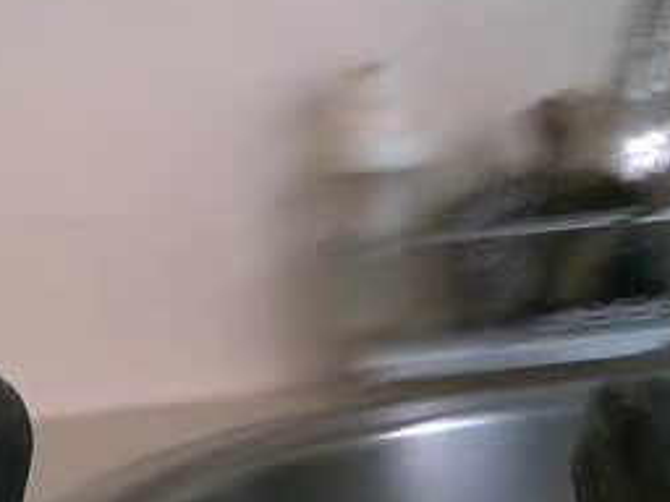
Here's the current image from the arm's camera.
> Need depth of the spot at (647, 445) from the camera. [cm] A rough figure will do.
9 cm
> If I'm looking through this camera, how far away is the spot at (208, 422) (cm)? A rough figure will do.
56 cm
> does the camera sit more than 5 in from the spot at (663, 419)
no
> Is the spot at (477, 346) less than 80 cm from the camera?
yes
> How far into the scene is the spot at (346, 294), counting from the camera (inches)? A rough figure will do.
23 in
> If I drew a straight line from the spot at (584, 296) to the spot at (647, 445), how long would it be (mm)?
498 mm
